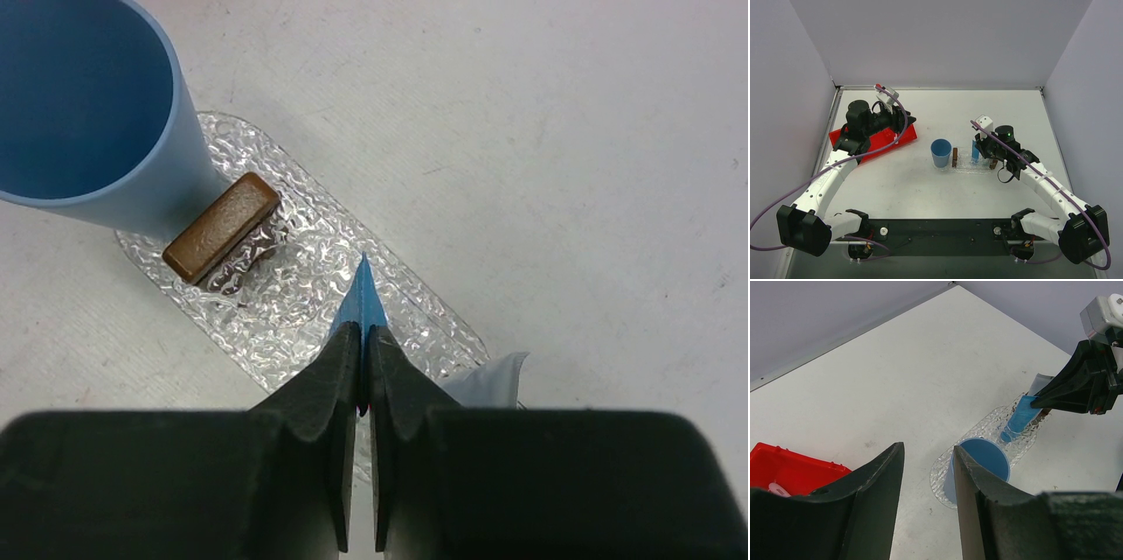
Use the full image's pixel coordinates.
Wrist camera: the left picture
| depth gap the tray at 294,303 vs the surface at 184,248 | 7.6 cm |
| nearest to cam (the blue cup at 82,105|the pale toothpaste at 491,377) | the pale toothpaste |
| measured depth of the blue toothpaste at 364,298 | 14.5 cm |
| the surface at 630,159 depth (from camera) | 32.5 cm |
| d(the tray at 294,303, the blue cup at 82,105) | 15.1 cm |
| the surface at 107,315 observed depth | 28.0 cm |
